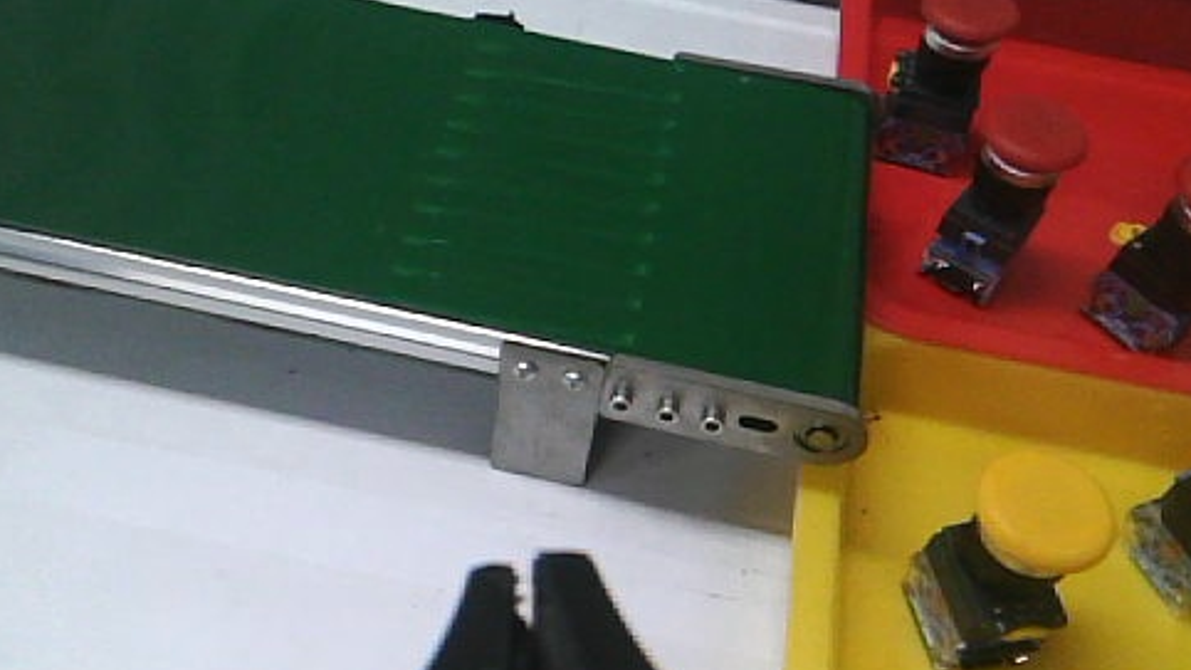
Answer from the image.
depth to the yellow button located at (1046, 517): 332 mm
depth to the red tray: 589 mm
the yellow button located at (1046, 517) to the red tray located at (1172, 72) dist: 353 mm
